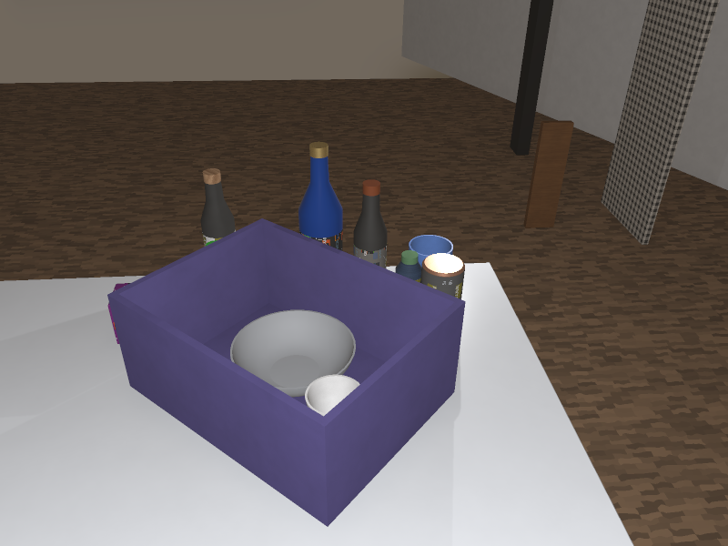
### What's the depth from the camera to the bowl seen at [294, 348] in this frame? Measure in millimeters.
It's roughly 1023 millimeters from the lens.

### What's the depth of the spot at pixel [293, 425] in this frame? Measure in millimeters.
It's roughly 700 millimeters from the lens.

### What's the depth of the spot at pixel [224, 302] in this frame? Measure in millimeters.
It's roughly 1047 millimeters from the lens.

